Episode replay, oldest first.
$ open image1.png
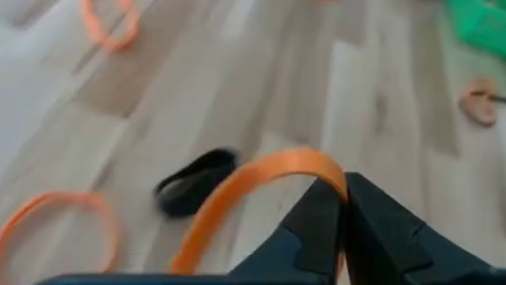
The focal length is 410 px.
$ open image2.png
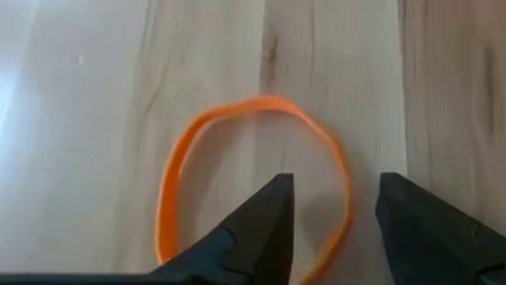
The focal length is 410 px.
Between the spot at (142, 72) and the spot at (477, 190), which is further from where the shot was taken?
the spot at (142, 72)
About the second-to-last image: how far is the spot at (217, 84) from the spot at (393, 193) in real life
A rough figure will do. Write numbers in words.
sixteen centimetres
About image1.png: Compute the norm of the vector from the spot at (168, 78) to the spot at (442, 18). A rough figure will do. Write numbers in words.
thirty-seven centimetres
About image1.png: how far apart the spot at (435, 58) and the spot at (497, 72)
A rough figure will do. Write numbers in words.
nine centimetres
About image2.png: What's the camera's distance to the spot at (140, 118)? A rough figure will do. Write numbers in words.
thirteen centimetres
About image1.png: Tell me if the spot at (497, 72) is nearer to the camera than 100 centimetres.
yes
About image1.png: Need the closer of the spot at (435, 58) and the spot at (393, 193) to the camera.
the spot at (393, 193)
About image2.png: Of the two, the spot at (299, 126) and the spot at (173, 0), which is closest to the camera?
the spot at (299, 126)
